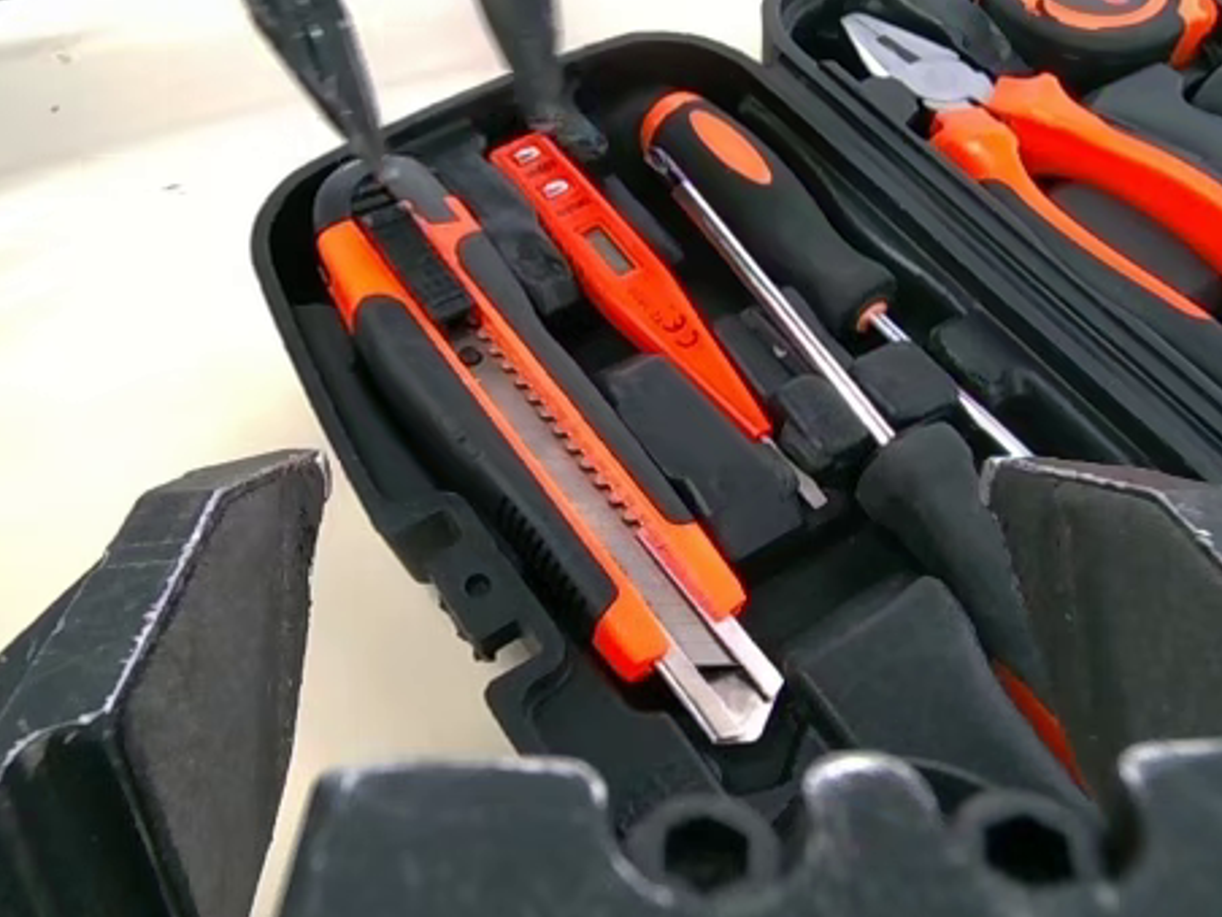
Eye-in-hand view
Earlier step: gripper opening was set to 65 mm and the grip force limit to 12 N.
Q1. teleop here, will the slim orange tester screwdriver @ <604, 269> fit between the pads at 50 mm open?
A1. yes

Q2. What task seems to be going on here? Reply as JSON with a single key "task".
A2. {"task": "picking up or putting away tools in a tool case"}

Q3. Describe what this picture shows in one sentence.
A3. A gripper is held over an open black case of orange and black hand tools, including a utility knife, screwdrivers and pliers, on a pale surface.

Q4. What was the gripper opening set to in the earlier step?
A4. 65 mm

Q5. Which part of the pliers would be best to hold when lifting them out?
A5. The handles, not the metal jaws.

